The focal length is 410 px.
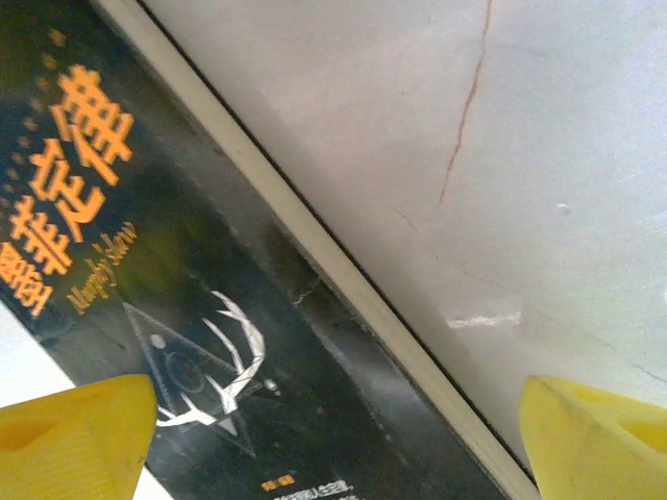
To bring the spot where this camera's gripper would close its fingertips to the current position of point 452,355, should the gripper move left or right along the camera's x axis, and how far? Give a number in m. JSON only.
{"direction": "right", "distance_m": 0.033}

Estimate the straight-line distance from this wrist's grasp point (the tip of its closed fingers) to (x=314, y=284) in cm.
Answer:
2.8

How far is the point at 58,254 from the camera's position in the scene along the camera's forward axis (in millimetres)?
146

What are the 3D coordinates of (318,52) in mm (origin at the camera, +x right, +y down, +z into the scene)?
(-3, -48, 99)

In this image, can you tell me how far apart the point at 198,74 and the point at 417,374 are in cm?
10.2

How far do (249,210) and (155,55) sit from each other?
0.153 feet

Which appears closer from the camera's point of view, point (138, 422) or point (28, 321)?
point (138, 422)

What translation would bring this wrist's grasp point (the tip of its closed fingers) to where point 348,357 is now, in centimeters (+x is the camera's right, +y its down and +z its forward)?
(0.3, -0.4, 1.7)

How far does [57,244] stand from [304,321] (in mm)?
98

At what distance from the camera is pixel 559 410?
0.257 feet

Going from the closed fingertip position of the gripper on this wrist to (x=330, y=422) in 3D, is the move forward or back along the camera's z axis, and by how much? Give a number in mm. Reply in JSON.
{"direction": "forward", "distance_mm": 29}

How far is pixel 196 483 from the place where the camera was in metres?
0.169

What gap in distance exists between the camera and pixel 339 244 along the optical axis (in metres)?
0.116

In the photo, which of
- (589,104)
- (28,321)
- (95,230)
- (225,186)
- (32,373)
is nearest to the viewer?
(589,104)

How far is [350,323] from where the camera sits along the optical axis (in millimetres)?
107

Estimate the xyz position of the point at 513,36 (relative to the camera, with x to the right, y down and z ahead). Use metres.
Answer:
(0.037, -0.043, 0.082)

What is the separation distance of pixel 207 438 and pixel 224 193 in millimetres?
98

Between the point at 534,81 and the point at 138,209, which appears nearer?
the point at 534,81

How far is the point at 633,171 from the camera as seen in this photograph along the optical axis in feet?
0.271

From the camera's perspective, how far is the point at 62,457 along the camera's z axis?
0.210 ft

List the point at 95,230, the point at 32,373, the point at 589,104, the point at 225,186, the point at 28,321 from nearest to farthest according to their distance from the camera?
1. the point at 589,104
2. the point at 225,186
3. the point at 95,230
4. the point at 28,321
5. the point at 32,373

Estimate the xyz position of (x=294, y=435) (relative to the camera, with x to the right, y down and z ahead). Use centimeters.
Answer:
(-1.2, 6.0, 13.1)

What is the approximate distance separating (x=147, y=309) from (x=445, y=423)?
10.0 cm

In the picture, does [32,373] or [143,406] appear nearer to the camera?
[143,406]

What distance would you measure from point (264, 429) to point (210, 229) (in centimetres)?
7.1

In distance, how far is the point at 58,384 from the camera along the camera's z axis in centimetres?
21.3

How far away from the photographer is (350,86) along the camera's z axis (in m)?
0.099
